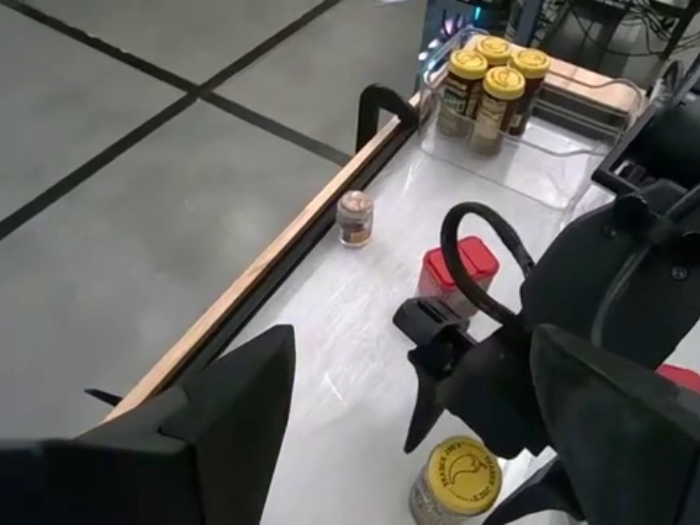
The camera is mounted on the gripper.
From the wrist camera view, how far is the small jar at (353, 206) from the fingertips (millimetres)?
415 mm
